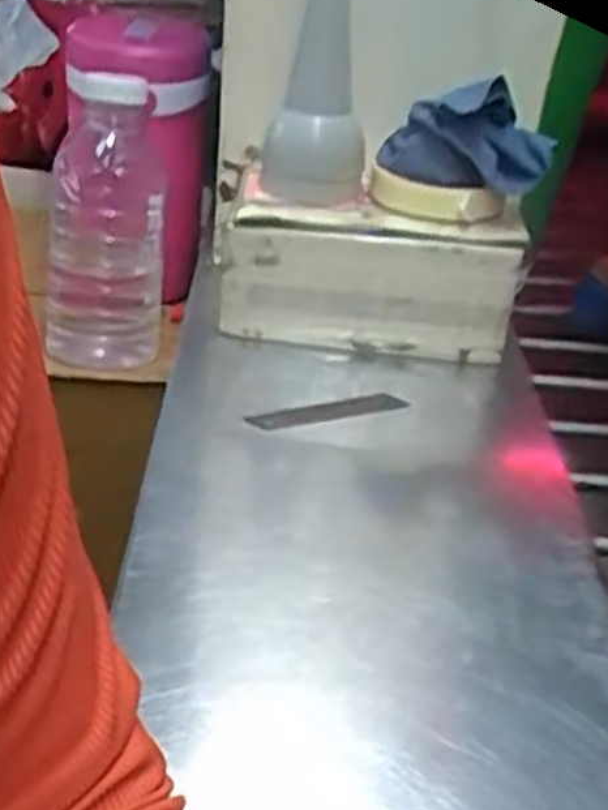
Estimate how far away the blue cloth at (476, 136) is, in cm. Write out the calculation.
Opposite edges: (379, 150), (555, 150)
Real size ≈ 10.9 cm
Size in pixels = 555 − 379 = 176 px
Focal length ≈ 1030 px
Distance = focal length × real size / size in pixels = 1030 × 10.9 / 176 = 63.8 cm
